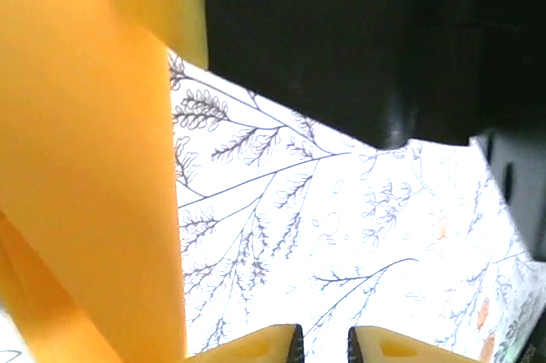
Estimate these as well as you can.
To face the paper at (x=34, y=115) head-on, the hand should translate 5.8 centimetres left and 3.9 centimetres up.
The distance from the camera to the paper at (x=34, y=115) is 9.6 centimetres.
